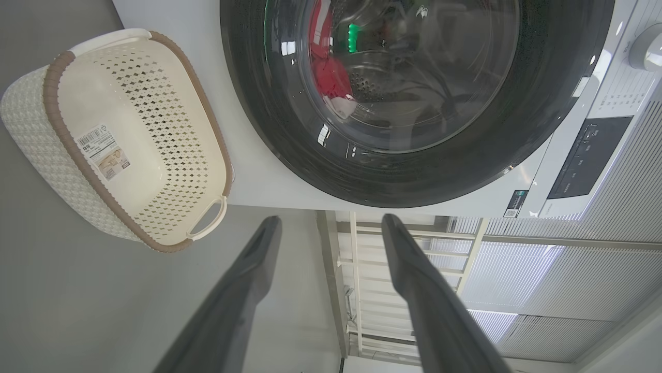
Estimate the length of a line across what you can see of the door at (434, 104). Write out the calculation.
Actual size ≈ 48.1 cm
Opposite edges: (241, 104), (577, 104)
Size in the image = 577 − 241 = 336 px
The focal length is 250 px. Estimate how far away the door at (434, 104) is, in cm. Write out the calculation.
Depth = focal length × actual size ÷ size in the image = 250 × 48.1 ÷ 336 = 35.8 cm
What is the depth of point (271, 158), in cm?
51.5
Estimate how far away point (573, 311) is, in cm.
189.7
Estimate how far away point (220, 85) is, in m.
0.438
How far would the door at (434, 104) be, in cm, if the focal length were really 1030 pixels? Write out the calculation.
Depth = focal length × actual size ÷ size in the image = 1030 × 48.1 ÷ 336 = 147.4 cm
